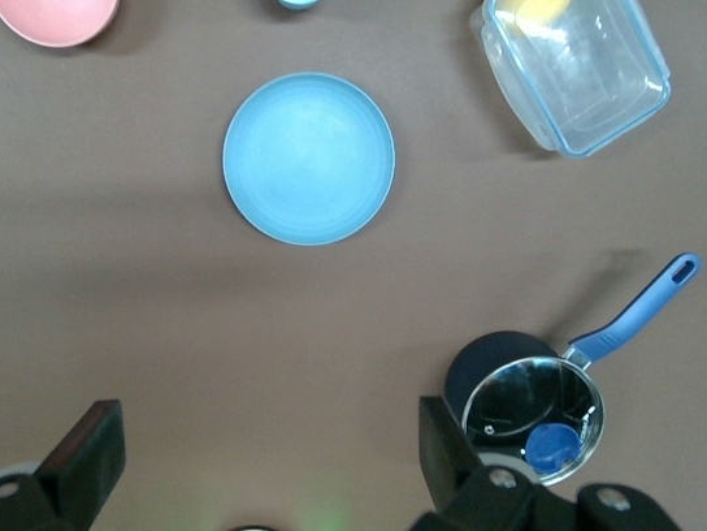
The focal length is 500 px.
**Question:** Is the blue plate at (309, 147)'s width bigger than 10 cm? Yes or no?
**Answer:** Yes.

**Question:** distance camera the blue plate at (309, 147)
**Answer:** The distance between the lens and the blue plate at (309, 147) is 60.2 cm.

